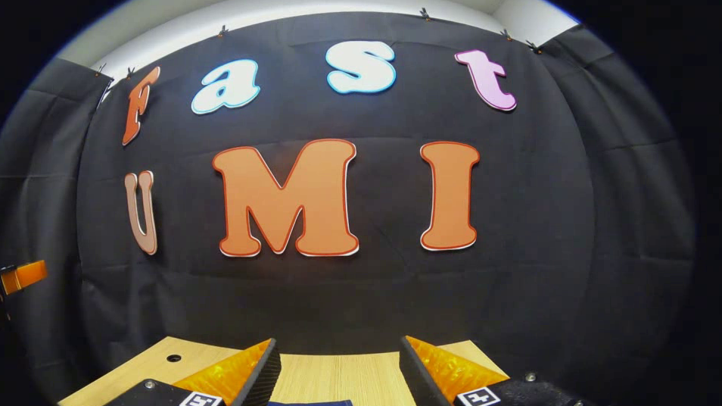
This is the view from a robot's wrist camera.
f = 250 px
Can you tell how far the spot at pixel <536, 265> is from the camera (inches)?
22.3 inches
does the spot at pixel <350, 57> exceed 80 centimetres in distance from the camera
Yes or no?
no
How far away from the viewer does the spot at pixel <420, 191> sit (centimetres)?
57.0 centimetres
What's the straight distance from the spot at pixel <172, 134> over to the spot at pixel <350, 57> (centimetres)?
57.8 centimetres
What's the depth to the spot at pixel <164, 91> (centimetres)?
55.0 centimetres
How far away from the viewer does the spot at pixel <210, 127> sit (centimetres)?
55.3 centimetres
